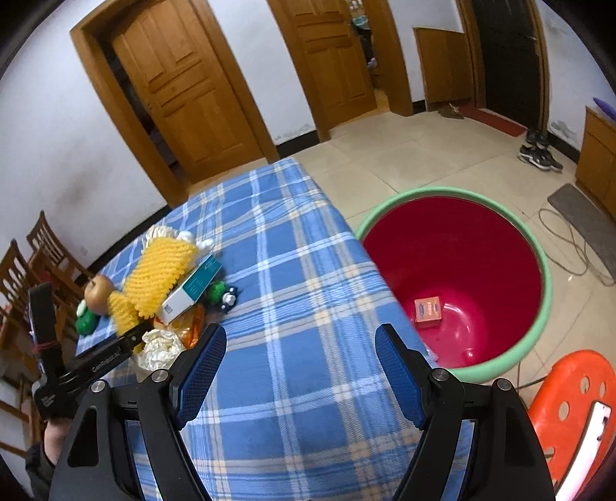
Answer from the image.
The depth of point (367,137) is 1.61 m.
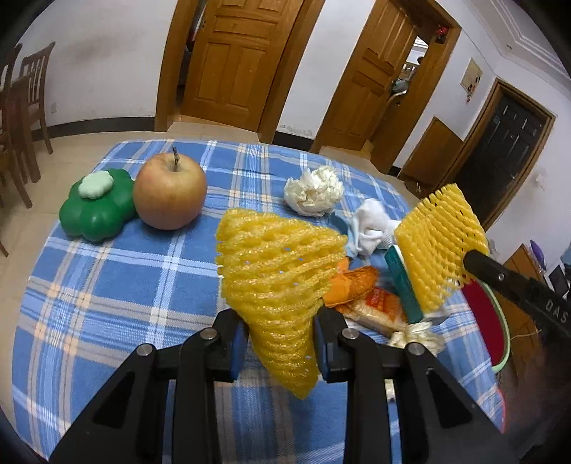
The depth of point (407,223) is 0.16 m.
